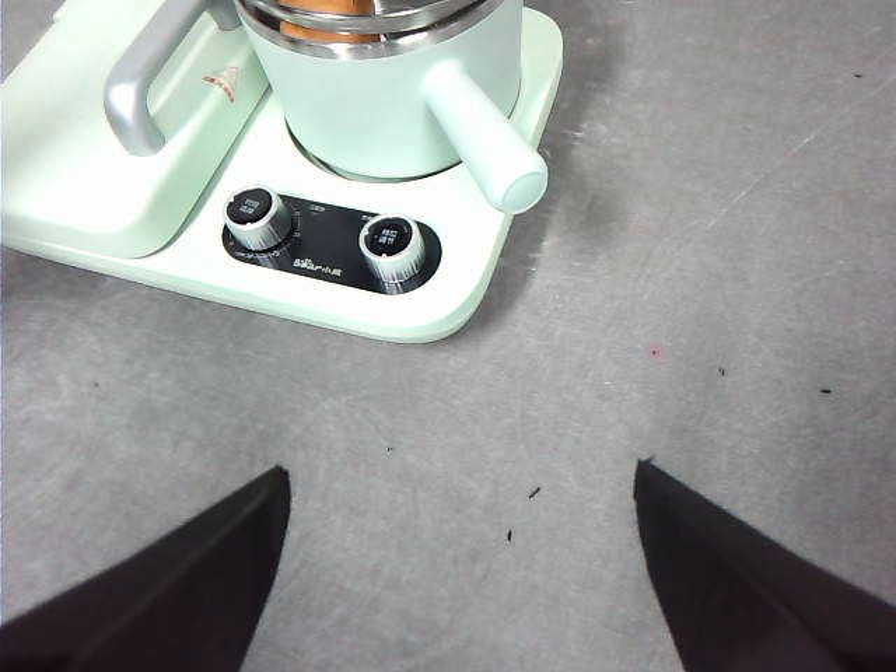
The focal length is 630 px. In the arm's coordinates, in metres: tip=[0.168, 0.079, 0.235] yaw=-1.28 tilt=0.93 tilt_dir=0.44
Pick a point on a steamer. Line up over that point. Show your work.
Steamer: at (394, 98)
Spot straight below the gripper: (546, 626)
Gap right in the picture ≈ -0.051 m
Gap up in the picture ≈ 0.227 m
Picture right, in the arm's axes = (cos(yaw), sin(yaw)) = (cos(-1.28), sin(-1.28)) = (0.287, -0.958)
Picture up, in the arm's axes = (-sin(yaw), cos(yaw)) = (0.958, 0.287)
Move = gap right × picture right + gap up × picture up = -0.051 × (0.287, -0.958) + 0.227 × (0.958, 0.287) = (0.203, 0.114) m
New position = tip + move = (0.168, 0.079) + (0.203, 0.114) = (0.371, 0.193) m
Length of the move = √(0.203² + 0.114²) = 0.233 m
Lined up before the move (within 0.02 m)? 0.233 ≥ 0.02, so no
